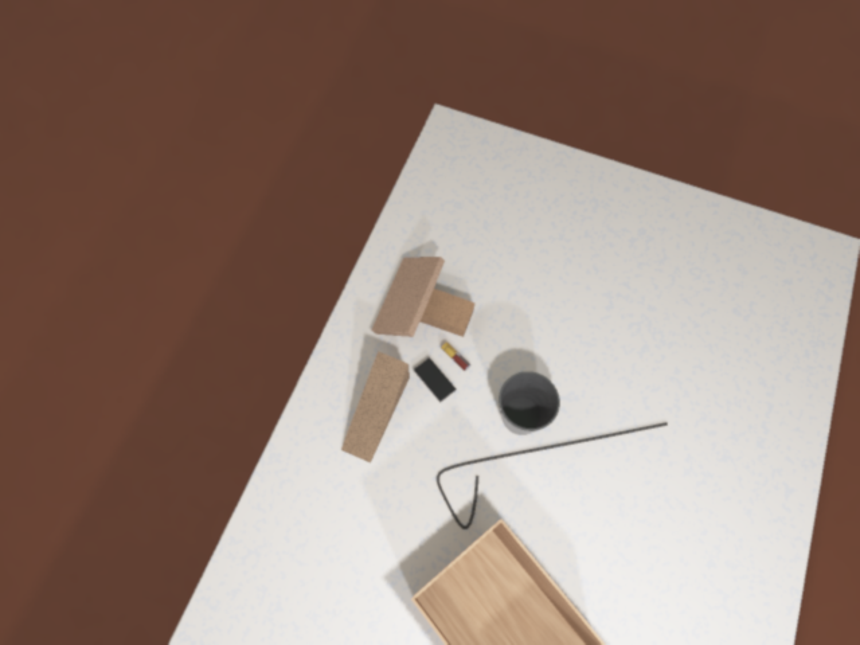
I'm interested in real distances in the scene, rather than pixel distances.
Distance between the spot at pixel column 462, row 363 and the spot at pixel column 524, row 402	10 cm
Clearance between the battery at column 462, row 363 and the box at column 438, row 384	2 cm
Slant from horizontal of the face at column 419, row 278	36°
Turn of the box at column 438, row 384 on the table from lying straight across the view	51°
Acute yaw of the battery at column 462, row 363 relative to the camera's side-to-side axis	46°
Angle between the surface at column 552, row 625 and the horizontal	0°
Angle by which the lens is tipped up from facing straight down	22°
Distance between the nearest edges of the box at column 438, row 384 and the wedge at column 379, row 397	1 cm
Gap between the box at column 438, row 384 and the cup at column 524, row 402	7 cm
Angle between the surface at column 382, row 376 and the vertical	64°
